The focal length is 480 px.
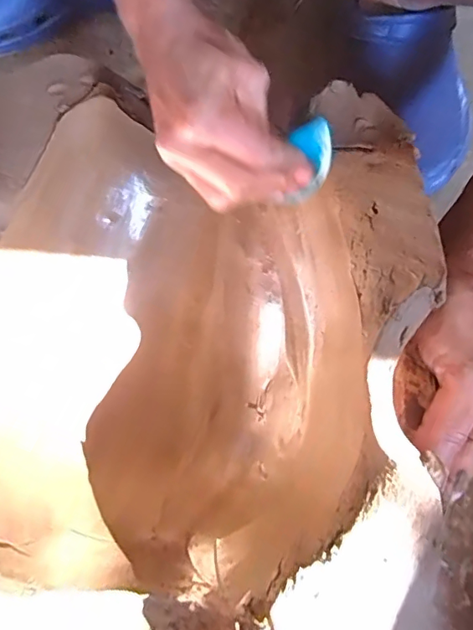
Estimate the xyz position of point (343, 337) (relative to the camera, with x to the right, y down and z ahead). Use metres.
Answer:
(0.067, 0.009, 0.310)

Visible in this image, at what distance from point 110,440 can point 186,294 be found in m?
0.120

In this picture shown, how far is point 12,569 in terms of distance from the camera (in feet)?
0.894

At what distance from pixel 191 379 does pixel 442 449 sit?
0.197 metres

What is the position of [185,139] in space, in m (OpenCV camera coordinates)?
(-0.031, -0.110, 0.280)

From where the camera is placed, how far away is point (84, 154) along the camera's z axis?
0.336 m

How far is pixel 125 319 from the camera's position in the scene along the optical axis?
39.1cm

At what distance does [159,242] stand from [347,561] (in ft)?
0.838

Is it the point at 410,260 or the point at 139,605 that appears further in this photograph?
the point at 139,605

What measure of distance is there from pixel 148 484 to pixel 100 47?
43.7 centimetres

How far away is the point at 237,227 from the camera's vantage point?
387 millimetres

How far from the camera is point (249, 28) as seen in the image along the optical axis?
1.603ft

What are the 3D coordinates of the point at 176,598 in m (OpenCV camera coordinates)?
(-0.032, 0.143, 0.291)

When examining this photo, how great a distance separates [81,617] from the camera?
0.287 m

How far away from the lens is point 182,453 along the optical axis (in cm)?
37.3

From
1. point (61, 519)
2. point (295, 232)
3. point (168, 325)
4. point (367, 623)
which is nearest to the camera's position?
point (367, 623)

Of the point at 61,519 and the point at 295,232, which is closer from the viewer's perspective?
the point at 61,519

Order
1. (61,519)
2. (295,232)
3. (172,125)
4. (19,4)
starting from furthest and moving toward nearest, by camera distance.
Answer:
1. (19,4)
2. (295,232)
3. (61,519)
4. (172,125)

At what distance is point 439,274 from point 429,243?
18 mm

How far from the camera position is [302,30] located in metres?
0.469

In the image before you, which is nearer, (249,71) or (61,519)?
(249,71)

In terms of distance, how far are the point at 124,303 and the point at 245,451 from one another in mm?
144

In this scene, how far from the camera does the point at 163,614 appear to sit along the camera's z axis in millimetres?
291
